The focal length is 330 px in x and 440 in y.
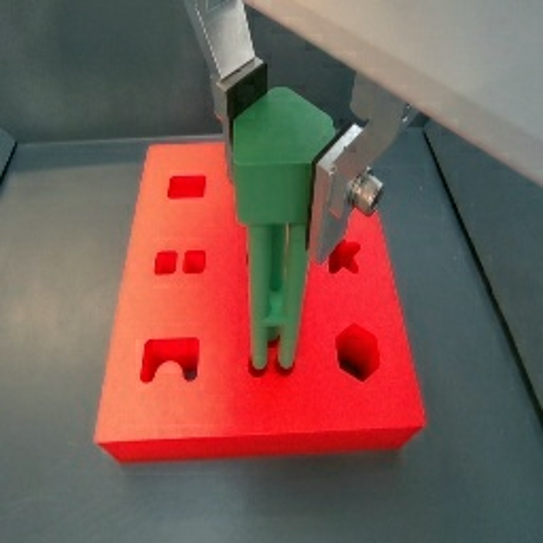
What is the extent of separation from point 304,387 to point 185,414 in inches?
3.33

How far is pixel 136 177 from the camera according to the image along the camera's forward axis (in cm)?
39.7

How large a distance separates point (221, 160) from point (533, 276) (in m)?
0.308

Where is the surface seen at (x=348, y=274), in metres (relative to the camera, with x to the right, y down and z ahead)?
(0.071, 0.002, 0.282)

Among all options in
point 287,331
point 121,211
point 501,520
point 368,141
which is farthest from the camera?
point 121,211

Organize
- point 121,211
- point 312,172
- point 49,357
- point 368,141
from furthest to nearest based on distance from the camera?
point 121,211, point 49,357, point 312,172, point 368,141

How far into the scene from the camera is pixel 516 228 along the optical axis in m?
0.323

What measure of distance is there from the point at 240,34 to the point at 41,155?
39.3 cm

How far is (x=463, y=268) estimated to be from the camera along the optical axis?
350mm

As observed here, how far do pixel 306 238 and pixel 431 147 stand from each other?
1.196 ft

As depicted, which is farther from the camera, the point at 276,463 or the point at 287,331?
the point at 276,463

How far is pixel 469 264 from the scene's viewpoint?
1.158ft

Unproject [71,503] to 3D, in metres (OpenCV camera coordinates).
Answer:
(-0.146, 0.131, 0.246)

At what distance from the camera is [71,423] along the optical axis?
0.271 meters

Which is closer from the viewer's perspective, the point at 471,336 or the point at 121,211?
the point at 471,336

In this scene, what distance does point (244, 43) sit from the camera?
13.0 centimetres

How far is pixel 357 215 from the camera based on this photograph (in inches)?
12.29

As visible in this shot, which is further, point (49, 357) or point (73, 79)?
point (73, 79)

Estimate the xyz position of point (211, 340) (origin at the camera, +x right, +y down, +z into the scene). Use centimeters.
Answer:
(-4.1, 4.0, 25.3)

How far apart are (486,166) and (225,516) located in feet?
1.212

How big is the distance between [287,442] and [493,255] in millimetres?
260

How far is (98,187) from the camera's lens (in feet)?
1.273

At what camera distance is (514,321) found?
30.9 centimetres
